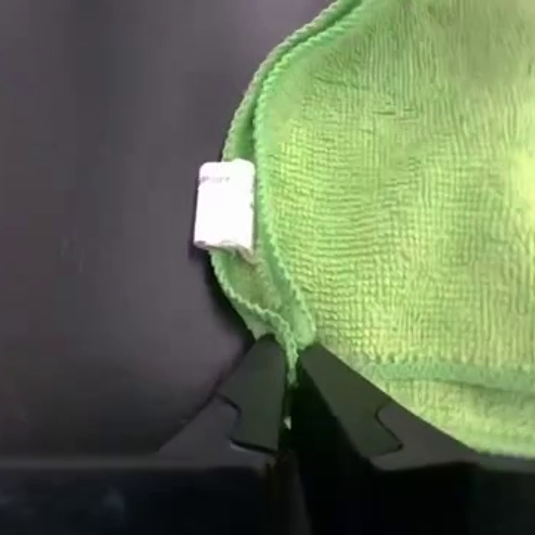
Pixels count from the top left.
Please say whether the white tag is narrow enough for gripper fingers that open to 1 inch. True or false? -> true
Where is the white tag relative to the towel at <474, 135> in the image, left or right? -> left
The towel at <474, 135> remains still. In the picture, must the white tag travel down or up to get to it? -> up
